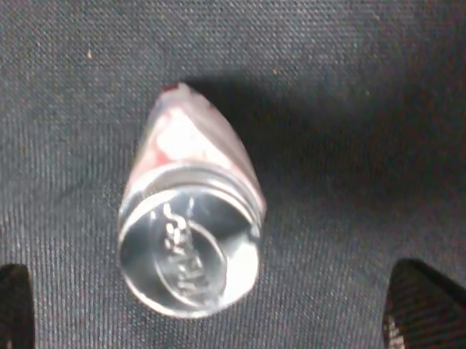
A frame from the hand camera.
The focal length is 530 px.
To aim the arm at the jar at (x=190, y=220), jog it 3 mm left and 22 mm up.
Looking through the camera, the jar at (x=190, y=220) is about 114 mm away.
